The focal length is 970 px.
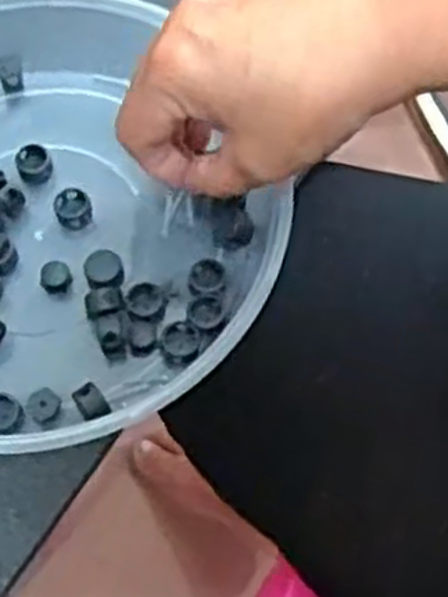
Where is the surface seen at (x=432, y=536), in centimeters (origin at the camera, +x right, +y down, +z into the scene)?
(8.8, 10.1, 41.8)

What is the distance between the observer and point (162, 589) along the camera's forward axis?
0.837 meters

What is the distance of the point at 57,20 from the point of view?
1.585ft

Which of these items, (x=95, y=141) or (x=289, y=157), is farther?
(x=95, y=141)

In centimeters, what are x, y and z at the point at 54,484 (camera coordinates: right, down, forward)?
(-7.2, 7.9, 40.6)

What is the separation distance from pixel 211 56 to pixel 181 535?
22.76 inches

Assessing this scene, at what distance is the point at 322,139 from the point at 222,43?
52mm

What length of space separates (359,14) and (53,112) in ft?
0.661

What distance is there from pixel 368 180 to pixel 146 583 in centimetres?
48.1

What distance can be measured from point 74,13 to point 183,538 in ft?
1.706

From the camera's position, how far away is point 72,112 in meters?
0.499

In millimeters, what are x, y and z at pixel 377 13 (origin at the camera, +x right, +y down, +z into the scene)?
(54, -102, 349)

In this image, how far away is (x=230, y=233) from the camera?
17.68 inches

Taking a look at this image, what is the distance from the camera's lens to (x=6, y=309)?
17.48 inches

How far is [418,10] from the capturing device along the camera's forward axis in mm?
344

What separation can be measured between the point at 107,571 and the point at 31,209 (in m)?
0.456

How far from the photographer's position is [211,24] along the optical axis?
0.371 metres

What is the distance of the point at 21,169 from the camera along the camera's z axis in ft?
1.519

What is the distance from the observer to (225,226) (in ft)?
1.476
